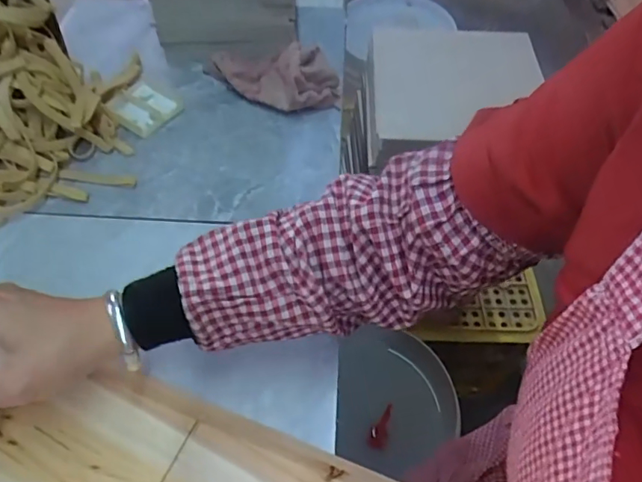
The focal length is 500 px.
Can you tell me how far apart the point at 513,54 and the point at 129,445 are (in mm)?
569

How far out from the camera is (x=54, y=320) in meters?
0.328

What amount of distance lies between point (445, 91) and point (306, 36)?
28.1cm

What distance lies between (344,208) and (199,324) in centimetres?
12.7

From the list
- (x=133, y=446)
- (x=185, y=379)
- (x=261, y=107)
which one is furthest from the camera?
(x=261, y=107)

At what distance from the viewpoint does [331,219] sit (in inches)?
13.42

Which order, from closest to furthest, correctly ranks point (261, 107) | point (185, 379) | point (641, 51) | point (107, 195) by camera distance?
point (641, 51), point (185, 379), point (107, 195), point (261, 107)

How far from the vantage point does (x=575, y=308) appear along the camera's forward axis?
0.230 m

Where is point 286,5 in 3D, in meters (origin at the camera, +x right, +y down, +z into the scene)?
(-0.042, -0.288, 0.606)

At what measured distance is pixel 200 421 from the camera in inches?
14.87

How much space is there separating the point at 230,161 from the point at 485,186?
343 mm

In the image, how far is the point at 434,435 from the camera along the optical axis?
30.04 inches

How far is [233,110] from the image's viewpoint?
0.600 m

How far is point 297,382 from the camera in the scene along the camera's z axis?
16.17 inches

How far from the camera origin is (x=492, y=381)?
3.388ft

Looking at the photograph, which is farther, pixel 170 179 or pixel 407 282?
pixel 170 179

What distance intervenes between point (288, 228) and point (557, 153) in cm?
18.4

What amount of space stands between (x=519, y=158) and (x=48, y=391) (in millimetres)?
311

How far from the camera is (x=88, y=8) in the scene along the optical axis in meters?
0.705

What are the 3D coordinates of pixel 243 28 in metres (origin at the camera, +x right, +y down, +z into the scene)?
(-0.096, -0.262, 0.612)

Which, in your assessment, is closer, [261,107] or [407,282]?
[407,282]

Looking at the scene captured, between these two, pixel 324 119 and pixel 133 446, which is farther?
pixel 324 119

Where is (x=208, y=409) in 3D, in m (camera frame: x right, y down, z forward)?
(-0.087, 0.130, 0.389)
